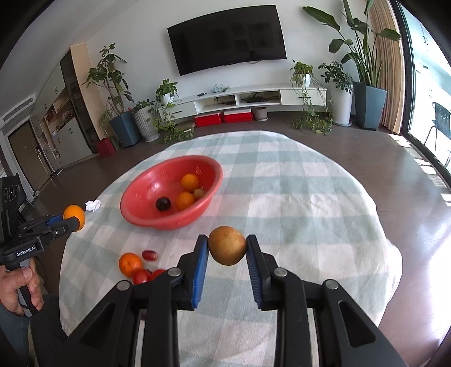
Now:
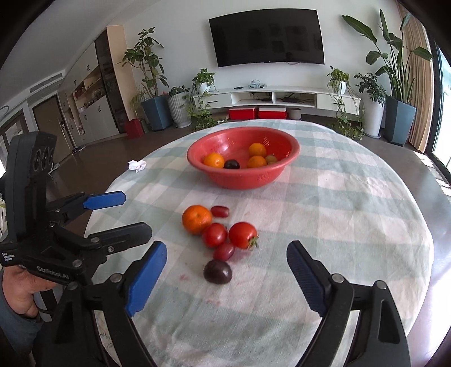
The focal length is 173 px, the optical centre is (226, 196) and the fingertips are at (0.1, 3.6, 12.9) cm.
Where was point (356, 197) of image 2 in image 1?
[292, 224]
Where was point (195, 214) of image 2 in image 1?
[126, 262]
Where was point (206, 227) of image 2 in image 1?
[134, 272]
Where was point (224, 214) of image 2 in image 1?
[153, 258]
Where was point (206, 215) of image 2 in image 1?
[135, 261]
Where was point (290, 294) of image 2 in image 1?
[202, 333]
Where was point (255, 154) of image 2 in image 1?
[185, 189]
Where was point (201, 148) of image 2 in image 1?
[131, 193]
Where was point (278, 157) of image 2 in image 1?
[205, 190]
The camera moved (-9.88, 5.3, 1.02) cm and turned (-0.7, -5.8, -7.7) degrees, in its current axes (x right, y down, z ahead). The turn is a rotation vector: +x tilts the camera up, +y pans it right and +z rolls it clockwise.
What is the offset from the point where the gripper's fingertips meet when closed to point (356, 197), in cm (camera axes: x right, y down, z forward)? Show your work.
Same point in image 1: (292, 224)
Lens distortion: too large to triangulate
Depth by eye ≈ 22.6 cm
Right of the camera ≈ 21.6 cm
Down from the camera ≈ 0.2 cm
Offset = (right, down, depth) − fingertips = (21.6, 0.2, 22.6) − (0.1, 3.6, 12.9) = (21.5, -3.4, 9.7) cm
Between the fingers? no
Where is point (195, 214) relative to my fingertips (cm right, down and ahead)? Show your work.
Same point in image 1: (126, 262)
Lens distortion: too large to triangulate
Depth by eye ≈ 21.7 cm
Right of the camera = (x − centre x) × depth ÷ focal length = (195 − 226) × 21.7 ÷ 173 = -3.9 cm
Down from the camera = (y − centre y) × depth ÷ focal length = (214 − 196) × 21.7 ÷ 173 = 2.3 cm
Offset = (right, down, depth) − fingertips = (-3.9, 2.3, 21.7) − (0.1, 3.6, 12.9) = (-4.0, -1.3, 8.8) cm
Between the fingers? no
